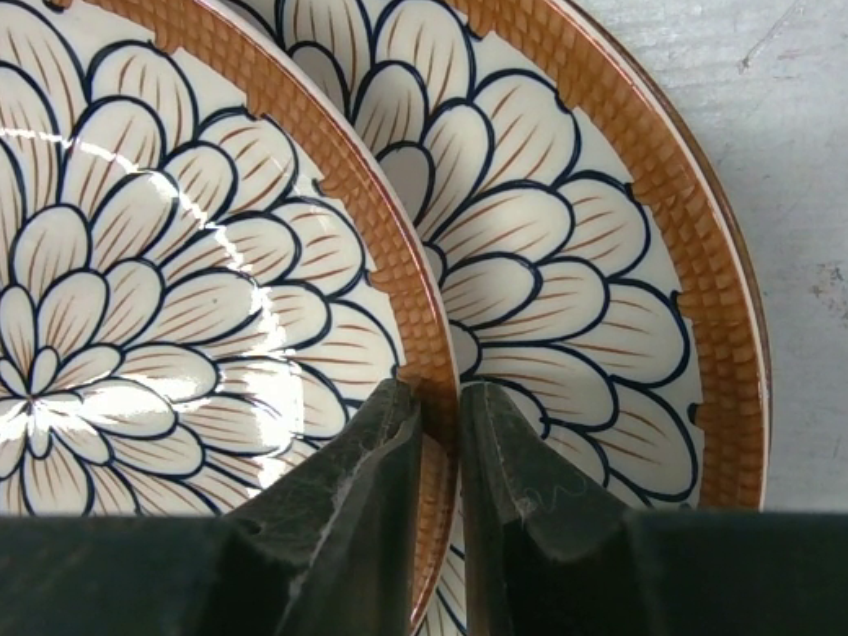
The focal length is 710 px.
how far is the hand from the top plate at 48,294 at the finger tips 96 mm
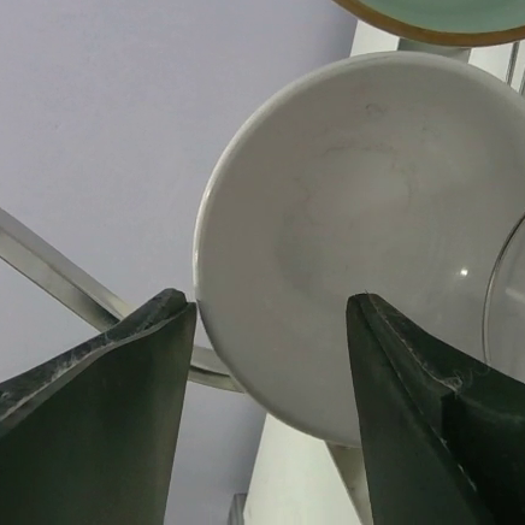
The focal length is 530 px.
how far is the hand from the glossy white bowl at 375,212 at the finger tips 43 mm
